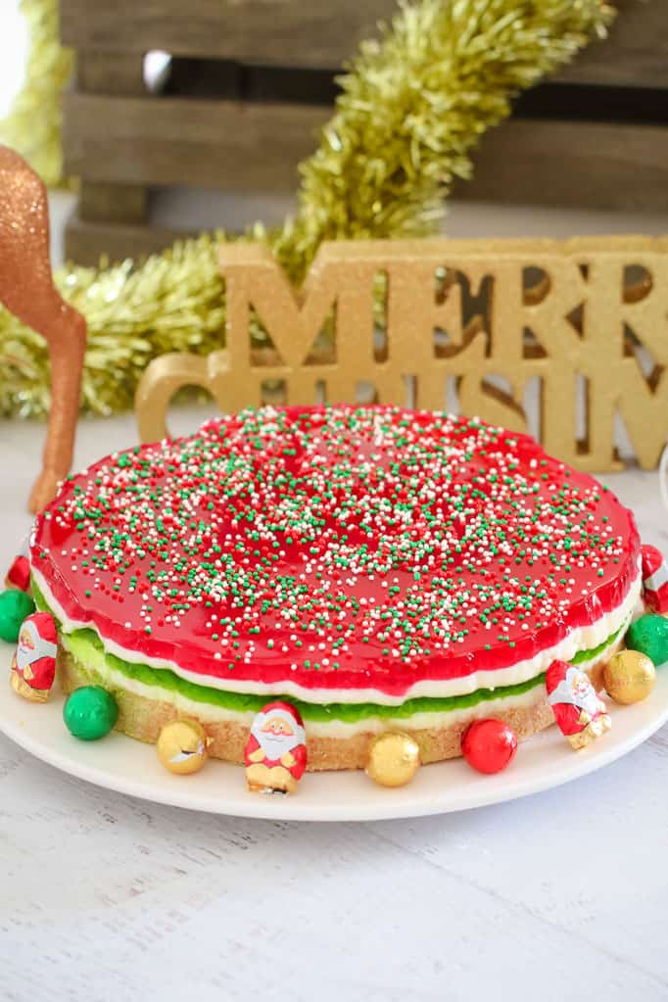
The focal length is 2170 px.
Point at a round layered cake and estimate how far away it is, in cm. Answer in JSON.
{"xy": [337, 576], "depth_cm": 86.4}
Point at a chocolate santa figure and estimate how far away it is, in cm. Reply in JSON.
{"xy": [35, 657], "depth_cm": 84.7}
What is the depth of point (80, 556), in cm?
87.7
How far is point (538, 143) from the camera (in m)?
1.290
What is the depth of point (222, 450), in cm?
97.1
